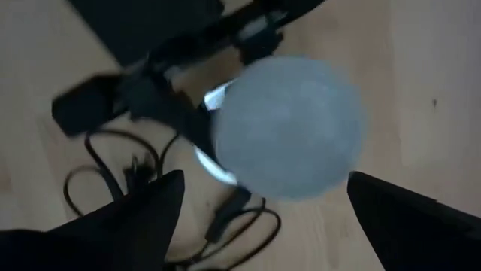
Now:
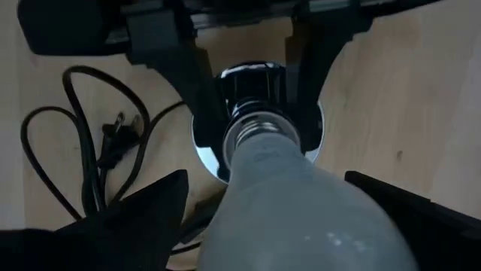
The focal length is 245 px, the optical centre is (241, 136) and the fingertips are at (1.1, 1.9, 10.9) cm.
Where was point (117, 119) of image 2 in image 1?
[132, 162]
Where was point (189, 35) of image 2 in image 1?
[166, 86]
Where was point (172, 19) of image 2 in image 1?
[150, 81]
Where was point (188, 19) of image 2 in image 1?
[161, 76]
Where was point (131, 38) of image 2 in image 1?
[128, 103]
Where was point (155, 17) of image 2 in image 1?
[139, 83]
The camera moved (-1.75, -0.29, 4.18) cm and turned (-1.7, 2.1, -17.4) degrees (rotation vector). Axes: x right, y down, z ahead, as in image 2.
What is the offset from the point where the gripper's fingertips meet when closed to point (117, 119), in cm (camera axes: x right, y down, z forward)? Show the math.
Match in image 1: (132, 162)
Lens distortion: small
Corrected for the turn = (132, 162) rotated by (1.7, -2.1, 17.4) degrees = (120, 119)
Disparity in x = 120 - 117 = 3 px, too small to triangulate
Estimated depth: about 19.7 cm
Right of the camera = (x - centre x) * depth / focal length = (117 - 241) * 19.7 / 245 = -10.0 cm
Down from the camera = (y - centre y) * depth / focal length = (119 - 136) * 19.7 / 245 = -1.4 cm
Offset = (right, down, depth) - fingertips = (-10.0, -1.4, 19.7) - (1.1, 1.9, 10.9) = (-11.1, -3.3, 8.8) cm
Between the fingers? no
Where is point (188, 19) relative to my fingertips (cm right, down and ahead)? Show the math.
Match in image 1: (161, 76)
Lens distortion: small
Corrected for the turn = (161, 76) rotated by (1.7, -2.1, 17.4) degrees = (174, 45)
Disparity in y = 45 - 19 = 26 px
Pixels from centre = 45 - 136 = -91 px
Depth = (focal length * move down - pixels from centre * move ahead) / disparity = (245 * (-0.29) - (-91) * 4.18) / 26 = (-71.05 - (-380.38)) / 26 = 309.33 / 26 = 11.9 cm
Right of the camera = (x - centre x) * depth / focal length = (188 - 241) * 11.9 / 245 = -2.6 cm
Down from the camera = (y - centre y) * depth / focal length = (19 - 136) * 11.9 / 245 = -5.7 cm
Offset = (right, down, depth) - fingertips = (-2.6, -5.7, 11.9) - (1.1, 1.9, 10.9) = (-3.7, -7.6, 1.0) cm
Between the fingers? no
